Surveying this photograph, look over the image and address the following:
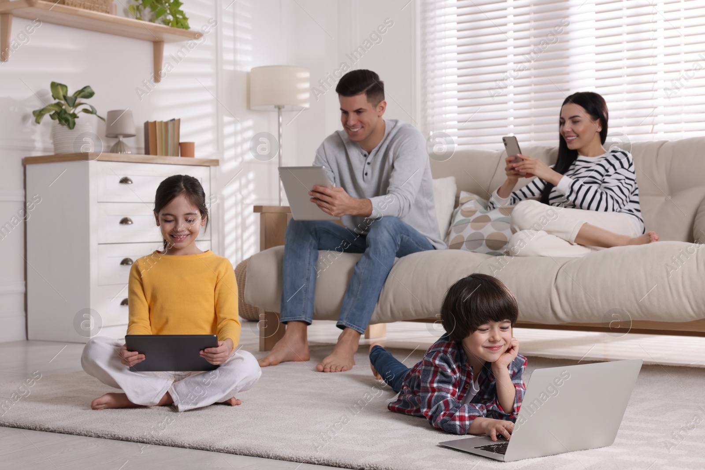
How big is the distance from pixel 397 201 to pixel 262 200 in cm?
236

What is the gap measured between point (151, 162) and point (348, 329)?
152cm

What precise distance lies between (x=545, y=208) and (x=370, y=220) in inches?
21.9

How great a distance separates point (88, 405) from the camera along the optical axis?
1753 millimetres

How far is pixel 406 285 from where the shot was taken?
2.28 meters

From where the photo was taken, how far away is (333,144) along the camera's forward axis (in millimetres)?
2648

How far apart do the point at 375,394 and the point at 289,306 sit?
0.63 m

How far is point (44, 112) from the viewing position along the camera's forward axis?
324cm

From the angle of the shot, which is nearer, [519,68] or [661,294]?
[661,294]

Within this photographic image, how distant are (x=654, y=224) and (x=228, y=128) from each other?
8.62 ft

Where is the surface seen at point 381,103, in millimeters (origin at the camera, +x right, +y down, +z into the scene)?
(101, -451, 2541)

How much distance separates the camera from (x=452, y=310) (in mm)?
1422

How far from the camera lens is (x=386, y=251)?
2.32m

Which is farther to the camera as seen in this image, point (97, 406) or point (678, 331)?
point (678, 331)

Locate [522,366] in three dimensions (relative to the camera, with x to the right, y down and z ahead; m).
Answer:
(0.34, 0.26, 1.47)

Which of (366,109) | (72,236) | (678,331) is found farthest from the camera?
(72,236)

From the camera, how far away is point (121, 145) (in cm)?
350

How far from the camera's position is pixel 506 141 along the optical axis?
8.40 ft

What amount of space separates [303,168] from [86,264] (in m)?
1.37

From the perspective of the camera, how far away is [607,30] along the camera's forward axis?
3988 millimetres

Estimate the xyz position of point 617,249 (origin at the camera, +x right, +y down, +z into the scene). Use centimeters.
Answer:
(75, 4, 208)

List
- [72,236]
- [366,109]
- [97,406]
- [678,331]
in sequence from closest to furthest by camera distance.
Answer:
[97,406], [678,331], [366,109], [72,236]

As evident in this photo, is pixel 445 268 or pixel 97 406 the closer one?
pixel 97 406
